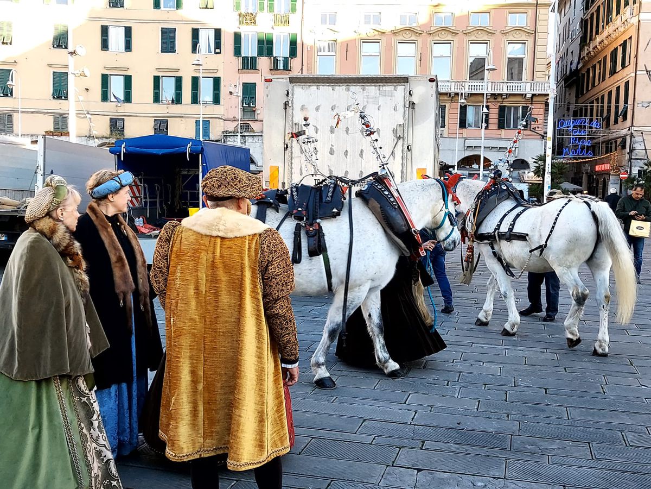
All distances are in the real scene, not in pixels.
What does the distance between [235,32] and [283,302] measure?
38262 mm

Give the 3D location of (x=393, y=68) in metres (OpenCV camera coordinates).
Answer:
(4.37, -11.27, 40.59)

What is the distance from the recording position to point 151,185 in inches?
576

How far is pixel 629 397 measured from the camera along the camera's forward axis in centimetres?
499

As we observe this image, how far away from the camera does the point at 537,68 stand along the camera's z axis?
3956cm

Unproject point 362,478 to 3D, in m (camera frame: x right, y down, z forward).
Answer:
(0.21, 1.30, 3.51)

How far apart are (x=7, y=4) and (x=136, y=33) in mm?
7632

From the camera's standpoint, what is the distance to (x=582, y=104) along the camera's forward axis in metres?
45.8

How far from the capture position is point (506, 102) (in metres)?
39.6

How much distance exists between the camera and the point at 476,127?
131ft

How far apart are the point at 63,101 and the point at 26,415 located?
3927cm

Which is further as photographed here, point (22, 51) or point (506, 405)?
point (22, 51)

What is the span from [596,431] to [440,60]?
38.8 m

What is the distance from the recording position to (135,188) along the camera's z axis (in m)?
14.0

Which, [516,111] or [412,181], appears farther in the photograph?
[516,111]

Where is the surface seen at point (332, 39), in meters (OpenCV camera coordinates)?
(0.43, -12.84, 39.72)

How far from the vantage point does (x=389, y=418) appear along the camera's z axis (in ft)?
14.6

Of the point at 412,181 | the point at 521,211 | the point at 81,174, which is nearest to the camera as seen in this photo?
the point at 412,181

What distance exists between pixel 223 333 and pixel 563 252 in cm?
480

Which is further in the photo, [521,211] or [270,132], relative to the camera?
[270,132]

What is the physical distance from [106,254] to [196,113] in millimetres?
36242

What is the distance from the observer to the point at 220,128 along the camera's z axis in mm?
38219

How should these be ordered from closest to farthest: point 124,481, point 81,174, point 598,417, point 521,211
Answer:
point 124,481 → point 598,417 → point 521,211 → point 81,174
